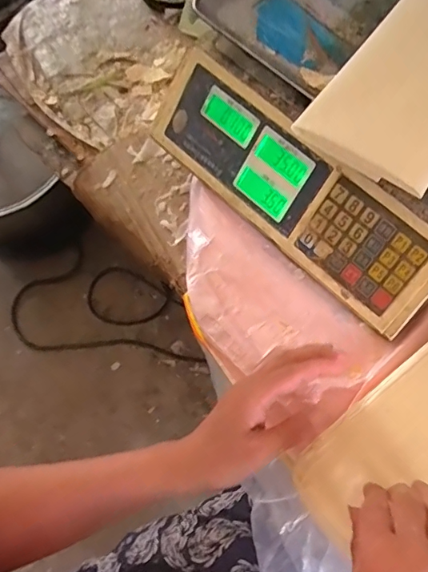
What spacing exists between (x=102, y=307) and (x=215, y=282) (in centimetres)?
65.2

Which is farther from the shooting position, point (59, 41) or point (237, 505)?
point (59, 41)

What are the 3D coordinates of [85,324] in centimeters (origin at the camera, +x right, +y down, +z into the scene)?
(-27.0, 8.9, 105.4)

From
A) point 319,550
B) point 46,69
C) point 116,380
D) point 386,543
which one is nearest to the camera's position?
point 386,543

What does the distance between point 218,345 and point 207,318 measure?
2.8 centimetres

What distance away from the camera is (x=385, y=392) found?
37.5cm

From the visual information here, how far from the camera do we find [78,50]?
745 millimetres

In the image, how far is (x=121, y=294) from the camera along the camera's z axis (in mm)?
1080

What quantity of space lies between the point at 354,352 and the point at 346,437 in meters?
0.09

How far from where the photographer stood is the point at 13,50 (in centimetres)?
76.5

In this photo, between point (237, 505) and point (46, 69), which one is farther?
point (46, 69)

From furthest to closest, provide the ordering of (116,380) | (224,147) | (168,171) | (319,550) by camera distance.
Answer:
(116,380) → (168,171) → (224,147) → (319,550)

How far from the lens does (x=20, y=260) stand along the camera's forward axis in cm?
113.2

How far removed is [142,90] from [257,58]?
27.4 cm

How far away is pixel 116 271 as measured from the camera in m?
1.10

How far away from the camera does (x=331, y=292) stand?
432 mm

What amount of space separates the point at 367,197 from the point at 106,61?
1.601 ft

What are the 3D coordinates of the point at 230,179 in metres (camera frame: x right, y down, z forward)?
(0.019, -0.102, 0.487)

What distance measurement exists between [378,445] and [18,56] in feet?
2.38

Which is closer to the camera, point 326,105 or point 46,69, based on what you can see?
point 326,105

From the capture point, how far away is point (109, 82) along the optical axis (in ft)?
2.33

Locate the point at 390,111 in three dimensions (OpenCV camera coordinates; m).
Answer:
(0.140, -0.135, 0.373)

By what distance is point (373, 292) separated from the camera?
1.339 feet
